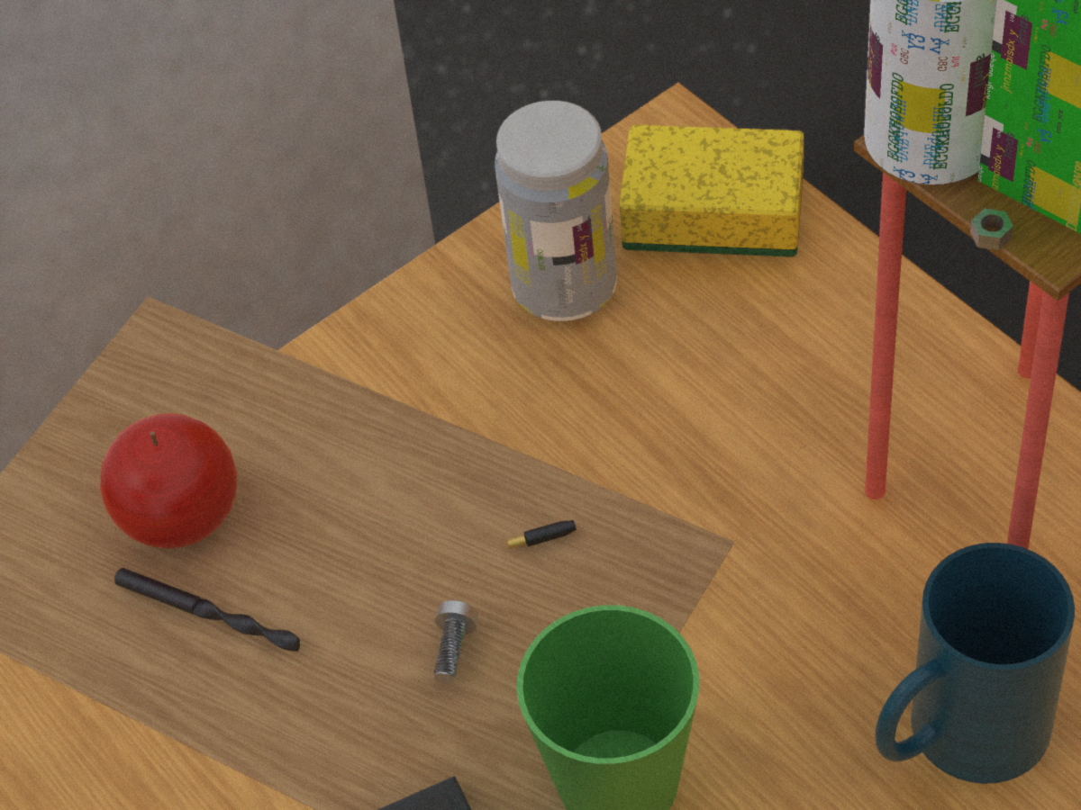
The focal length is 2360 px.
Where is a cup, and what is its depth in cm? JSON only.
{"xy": [611, 706], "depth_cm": 122.2}
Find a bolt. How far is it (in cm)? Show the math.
Position in the image: (453, 633)
Edge pixels: (454, 680), (457, 601)
Size in pixels = √((457 − 454)² + (680 − 601)²) = 79 px
True size ≈ 4.3 cm
Depth = focal length × true size / size in pixels = 2360 × 4.3 / 79 = 128.5 cm
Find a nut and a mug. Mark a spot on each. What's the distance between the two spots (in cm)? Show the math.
Nut: pixel (993, 221), depth ≈ 105.3 cm
Mug: pixel (971, 696), depth ≈ 114.1 cm
Offset across the image ≈ 22.3 cm
Depth offset = 114.1 − 105.3 = 8.8 cm
Straight-line distance = √(offset across the image² + depth offset²) = √(22.3² + 8.8²) = 24.0 cm
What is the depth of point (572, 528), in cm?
131.3
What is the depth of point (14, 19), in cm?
160.1
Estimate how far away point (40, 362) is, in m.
1.83
